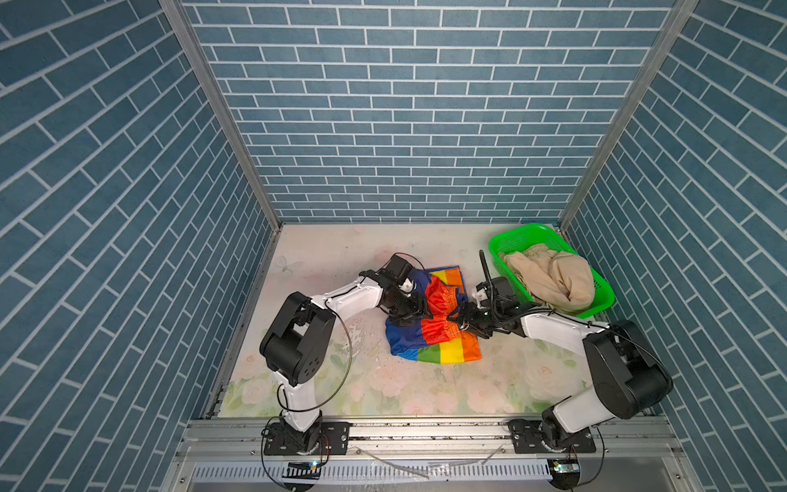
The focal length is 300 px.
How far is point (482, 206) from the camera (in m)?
1.215
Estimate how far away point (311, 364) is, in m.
0.506
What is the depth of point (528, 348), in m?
0.913
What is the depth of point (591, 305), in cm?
94.8
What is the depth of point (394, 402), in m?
0.811
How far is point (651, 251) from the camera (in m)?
0.827
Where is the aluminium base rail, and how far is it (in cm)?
(665, 439), 76.9 cm
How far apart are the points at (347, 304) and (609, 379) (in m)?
0.445
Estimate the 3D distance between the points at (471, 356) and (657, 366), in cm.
47.3
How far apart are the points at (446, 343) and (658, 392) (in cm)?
50.6
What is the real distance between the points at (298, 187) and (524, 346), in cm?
96.0
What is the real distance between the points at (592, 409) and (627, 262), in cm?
55.8
